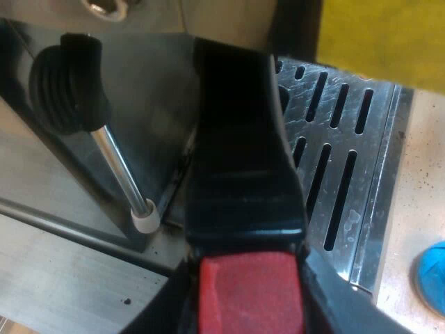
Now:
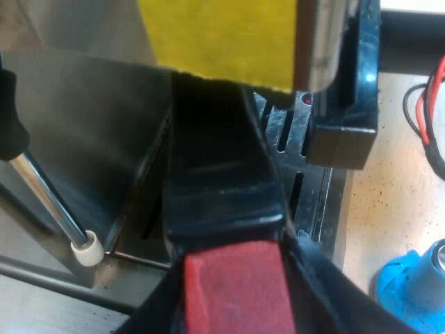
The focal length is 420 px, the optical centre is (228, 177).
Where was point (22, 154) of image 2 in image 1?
[104, 127]
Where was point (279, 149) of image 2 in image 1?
[331, 125]
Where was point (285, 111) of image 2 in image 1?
[340, 85]
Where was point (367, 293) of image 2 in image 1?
[408, 274]
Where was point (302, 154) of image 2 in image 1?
[356, 132]
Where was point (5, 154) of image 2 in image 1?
[89, 126]
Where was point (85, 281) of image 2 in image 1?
[136, 246]
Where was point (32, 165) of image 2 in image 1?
[110, 136]
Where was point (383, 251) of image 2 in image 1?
[427, 234]
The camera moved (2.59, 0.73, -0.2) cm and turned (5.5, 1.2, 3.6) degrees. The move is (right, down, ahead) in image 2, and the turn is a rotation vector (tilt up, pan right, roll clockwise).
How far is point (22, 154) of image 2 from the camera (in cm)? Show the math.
In image 1: (104, 127)
Lens distortion: small
Without the rotation = (104, 127) rotated by (-5.5, -1.2, -3.6) degrees = (94, 175)
Disparity in x = 94 − 22 = 72 px
Pixels from centre = 94 − 228 = -134 px
Depth = (focal length × move right − pixels from centre × move ahead) / disparity = (420 × 2.59 − (-134) × (-0.2)) / 72 = (1087.8 − 26.8) / 72 = 1061 / 72 = 14.7 cm
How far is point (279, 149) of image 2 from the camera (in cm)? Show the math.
In image 1: (331, 125)
Lens distortion: small
Without the rotation = (331, 125) rotated by (-5.5, -1.2, -3.6) degrees = (319, 160)
Disparity in x = 319 − 279 = 40 px
Pixels from centre = 319 − 228 = 91 px
Depth = (focal length × move right − pixels from centre × move ahead) / disparity = (420 × 2.59 − 91 × (-0.2)) / 40 = (1087.8 − (-18.2)) / 40 = 1106 / 40 = 27.6 cm
